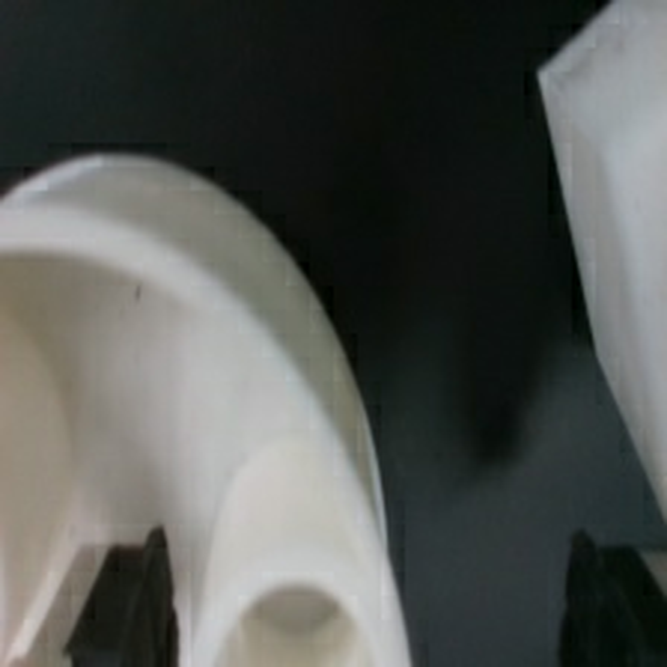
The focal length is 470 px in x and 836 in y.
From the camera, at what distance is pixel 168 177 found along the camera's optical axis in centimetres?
8.3

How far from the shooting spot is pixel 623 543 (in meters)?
0.105

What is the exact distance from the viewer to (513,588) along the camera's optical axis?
0.344 ft

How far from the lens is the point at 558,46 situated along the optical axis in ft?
0.284

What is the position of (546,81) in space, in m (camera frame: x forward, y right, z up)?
(0.085, 0.038, 0.025)

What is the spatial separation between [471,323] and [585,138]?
0.032m

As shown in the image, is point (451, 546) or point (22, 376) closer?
point (22, 376)

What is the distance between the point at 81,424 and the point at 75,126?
0.098 feet

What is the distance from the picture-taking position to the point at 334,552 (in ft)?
0.223

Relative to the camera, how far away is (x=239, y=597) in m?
0.068

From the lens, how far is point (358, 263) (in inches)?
3.56

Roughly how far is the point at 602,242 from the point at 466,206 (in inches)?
1.02

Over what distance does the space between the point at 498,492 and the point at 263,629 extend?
5.2 centimetres

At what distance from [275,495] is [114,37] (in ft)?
0.171

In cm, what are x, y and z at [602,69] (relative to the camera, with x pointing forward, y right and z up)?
(7.4, 4.1, 2.3)

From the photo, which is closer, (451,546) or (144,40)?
(144,40)

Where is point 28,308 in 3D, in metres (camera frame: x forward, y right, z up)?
(0.081, -0.053, 0.002)

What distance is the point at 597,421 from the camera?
10.0cm

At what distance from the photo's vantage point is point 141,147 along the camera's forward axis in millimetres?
84
